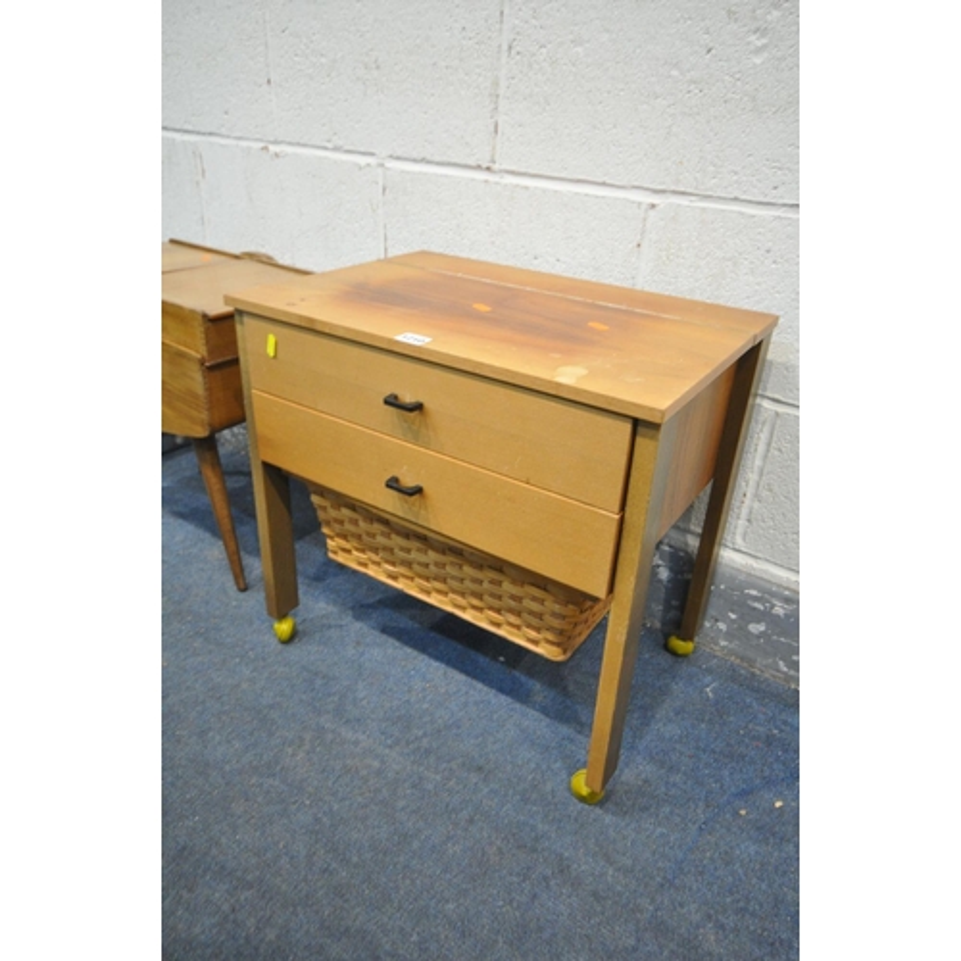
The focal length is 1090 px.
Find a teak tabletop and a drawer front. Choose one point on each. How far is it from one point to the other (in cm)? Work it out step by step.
Teak tabletop: pixel (523, 327), depth ≈ 125.9 cm
Drawer front: pixel (448, 412), depth ≈ 120.4 cm
Gap in the image plane ≈ 13.3 cm
Depth gap = 125.9 - 120.4 = 5.5 cm
Total distance = √(gap in the image plane² + depth gap²) = √(13.3² + 5.5²) = 14.4 cm
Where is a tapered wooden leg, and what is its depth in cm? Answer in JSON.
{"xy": [629, 602], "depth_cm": 117.6}
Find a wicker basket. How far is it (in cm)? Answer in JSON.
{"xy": [458, 579], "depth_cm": 137.5}
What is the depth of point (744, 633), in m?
1.60
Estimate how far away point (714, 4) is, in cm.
133.0
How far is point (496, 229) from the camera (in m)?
1.62
